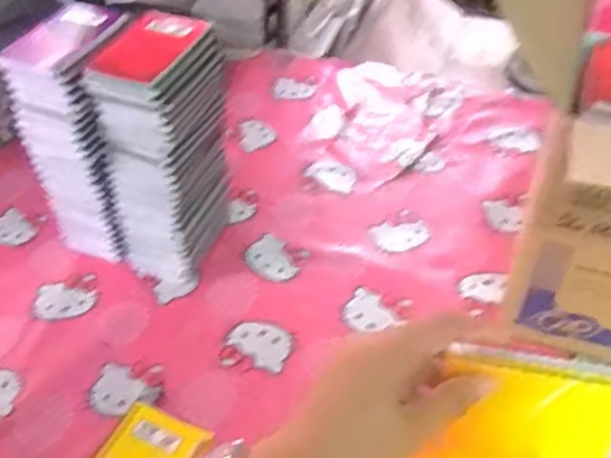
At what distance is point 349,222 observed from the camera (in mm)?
904

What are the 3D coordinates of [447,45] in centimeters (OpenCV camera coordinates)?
(36.4, -47.5, 178.4)

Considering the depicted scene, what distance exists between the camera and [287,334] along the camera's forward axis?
2.538 feet

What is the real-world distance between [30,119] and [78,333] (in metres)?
0.254

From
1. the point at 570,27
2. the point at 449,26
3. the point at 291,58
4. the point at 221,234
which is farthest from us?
the point at 449,26

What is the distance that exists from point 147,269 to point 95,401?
18.8 cm

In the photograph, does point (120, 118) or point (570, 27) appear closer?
point (120, 118)

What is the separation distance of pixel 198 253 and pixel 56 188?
192mm

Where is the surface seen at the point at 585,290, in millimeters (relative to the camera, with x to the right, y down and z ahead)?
(283, 64, 696)

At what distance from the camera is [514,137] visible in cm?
102.9

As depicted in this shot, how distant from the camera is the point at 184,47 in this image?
2.329 feet

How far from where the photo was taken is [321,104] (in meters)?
1.121

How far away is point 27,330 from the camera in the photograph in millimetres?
773

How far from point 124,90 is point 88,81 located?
0.042 meters

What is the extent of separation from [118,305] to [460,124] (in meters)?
0.593

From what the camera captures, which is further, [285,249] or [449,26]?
[449,26]

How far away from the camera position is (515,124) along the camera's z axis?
1.046 metres

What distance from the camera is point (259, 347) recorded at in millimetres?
763

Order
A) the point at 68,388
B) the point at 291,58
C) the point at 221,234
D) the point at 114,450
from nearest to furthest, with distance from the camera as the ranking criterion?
the point at 114,450
the point at 68,388
the point at 221,234
the point at 291,58

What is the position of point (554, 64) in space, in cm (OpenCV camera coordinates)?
(29.6, -19.5, 82.8)

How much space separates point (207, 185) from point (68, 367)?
273 millimetres

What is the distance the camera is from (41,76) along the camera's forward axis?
0.687 meters

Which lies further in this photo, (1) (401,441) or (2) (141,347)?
(2) (141,347)
